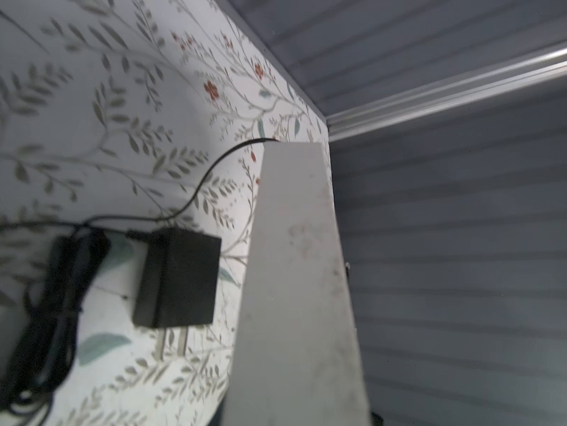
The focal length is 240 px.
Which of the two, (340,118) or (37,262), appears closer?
(37,262)

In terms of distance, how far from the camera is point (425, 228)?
453 mm

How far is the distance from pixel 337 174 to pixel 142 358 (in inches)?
19.15

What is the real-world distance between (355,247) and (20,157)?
1.648ft

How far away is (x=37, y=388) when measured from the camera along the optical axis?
0.308 ft

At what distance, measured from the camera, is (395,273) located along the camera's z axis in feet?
1.56

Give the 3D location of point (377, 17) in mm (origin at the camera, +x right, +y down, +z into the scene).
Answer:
(118, -229, 297)

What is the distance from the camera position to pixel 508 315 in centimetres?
38.7

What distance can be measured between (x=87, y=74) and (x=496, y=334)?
1.939 ft

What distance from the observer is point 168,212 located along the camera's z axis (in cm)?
15.3

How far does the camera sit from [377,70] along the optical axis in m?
0.40

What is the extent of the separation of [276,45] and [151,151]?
26.9cm

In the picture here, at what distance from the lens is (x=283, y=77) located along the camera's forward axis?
0.33m

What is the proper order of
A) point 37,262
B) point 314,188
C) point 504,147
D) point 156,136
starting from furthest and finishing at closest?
point 504,147 → point 156,136 → point 37,262 → point 314,188

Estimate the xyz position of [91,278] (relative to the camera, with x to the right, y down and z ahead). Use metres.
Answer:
(-0.088, 0.028, 0.112)

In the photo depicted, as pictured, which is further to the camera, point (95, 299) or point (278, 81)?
point (278, 81)

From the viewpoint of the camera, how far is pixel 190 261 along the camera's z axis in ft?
0.44

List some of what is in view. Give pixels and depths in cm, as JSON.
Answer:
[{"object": "power adapter", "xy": [177, 276], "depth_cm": 12.8}]
